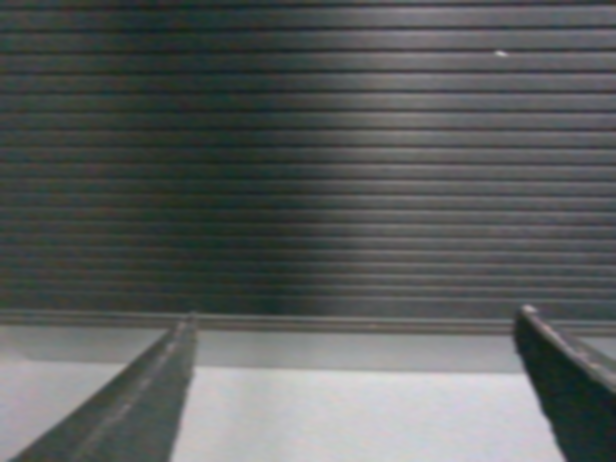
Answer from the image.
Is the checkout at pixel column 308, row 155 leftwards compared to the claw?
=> Yes
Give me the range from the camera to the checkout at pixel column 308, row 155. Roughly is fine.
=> 51cm, roughly.
